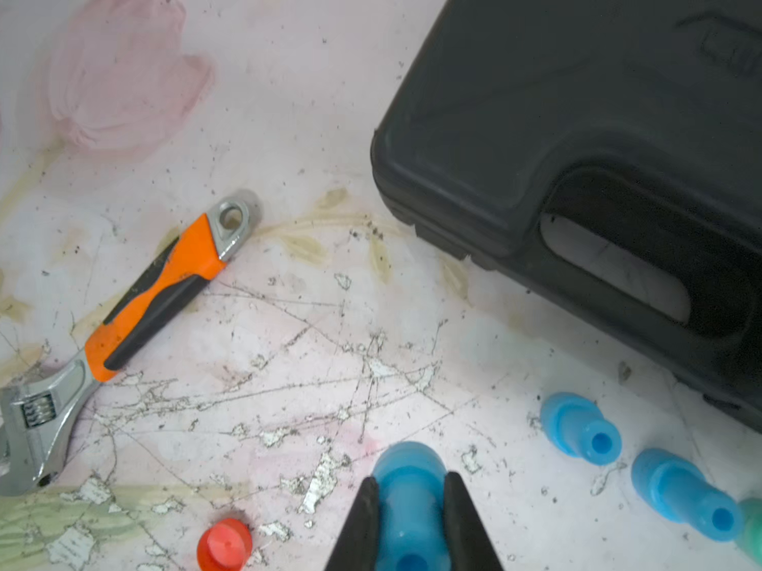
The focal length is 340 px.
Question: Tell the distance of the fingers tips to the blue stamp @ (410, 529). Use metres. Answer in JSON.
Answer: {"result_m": 0.017}

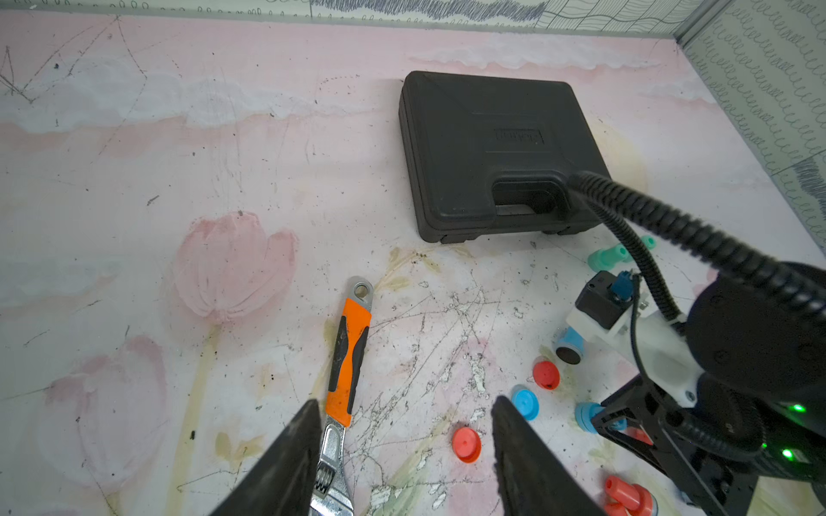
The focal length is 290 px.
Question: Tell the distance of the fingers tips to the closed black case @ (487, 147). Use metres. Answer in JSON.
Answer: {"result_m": 0.282}

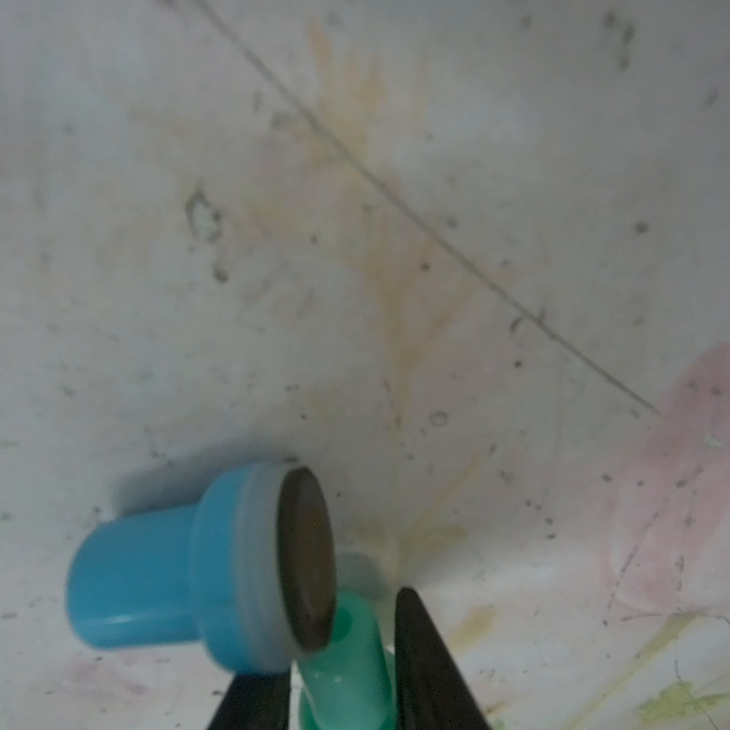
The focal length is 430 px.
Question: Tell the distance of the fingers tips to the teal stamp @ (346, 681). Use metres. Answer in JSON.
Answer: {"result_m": 0.015}

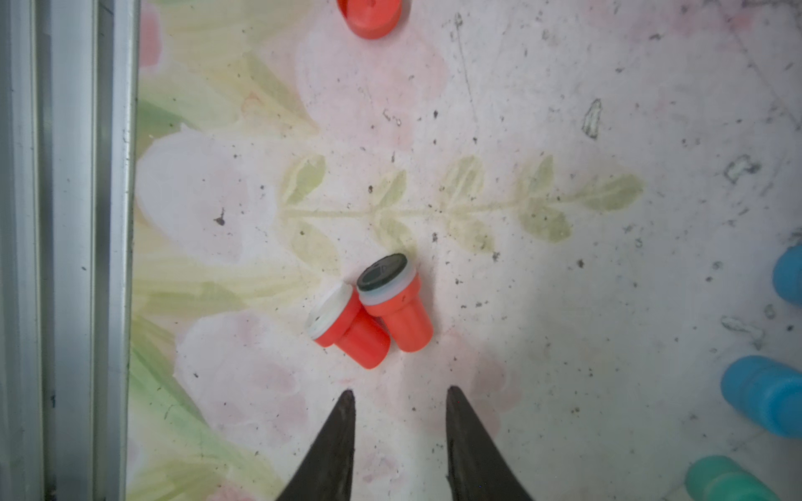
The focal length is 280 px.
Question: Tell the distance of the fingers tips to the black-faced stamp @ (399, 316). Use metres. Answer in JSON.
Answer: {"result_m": 0.030}

